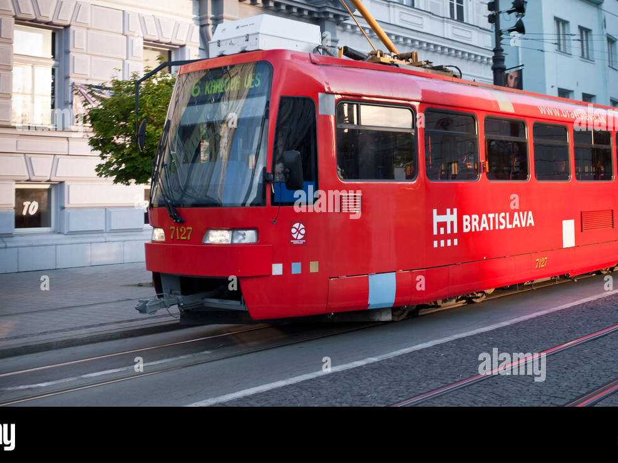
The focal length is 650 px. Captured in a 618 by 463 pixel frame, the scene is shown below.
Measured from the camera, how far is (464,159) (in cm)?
855

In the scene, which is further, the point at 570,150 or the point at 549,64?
the point at 549,64

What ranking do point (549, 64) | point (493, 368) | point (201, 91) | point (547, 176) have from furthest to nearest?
point (549, 64) → point (547, 176) → point (201, 91) → point (493, 368)

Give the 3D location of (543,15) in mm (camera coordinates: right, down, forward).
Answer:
(11072, -10171, 30179)

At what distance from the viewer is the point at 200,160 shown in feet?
23.5

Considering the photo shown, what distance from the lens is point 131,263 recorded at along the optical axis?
16810 mm

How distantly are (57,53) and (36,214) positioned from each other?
395 cm

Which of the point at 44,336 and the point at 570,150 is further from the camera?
the point at 570,150

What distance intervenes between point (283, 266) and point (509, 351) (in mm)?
2453

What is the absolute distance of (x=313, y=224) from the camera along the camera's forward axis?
6.91 meters

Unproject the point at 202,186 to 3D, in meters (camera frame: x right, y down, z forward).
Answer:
(-1.16, -0.49, 7.08)

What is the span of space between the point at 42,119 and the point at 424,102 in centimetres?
1086

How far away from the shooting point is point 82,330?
845cm

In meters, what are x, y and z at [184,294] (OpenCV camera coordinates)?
(-1.44, 0.73, 7.54)

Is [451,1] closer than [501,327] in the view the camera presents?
No

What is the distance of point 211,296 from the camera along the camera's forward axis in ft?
23.8

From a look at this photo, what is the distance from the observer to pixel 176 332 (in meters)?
8.59

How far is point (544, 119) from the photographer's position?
10.0 metres

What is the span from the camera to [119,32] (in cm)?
1661

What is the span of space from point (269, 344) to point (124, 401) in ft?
7.57

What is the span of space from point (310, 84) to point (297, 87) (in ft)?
0.55

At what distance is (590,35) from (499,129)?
29184mm
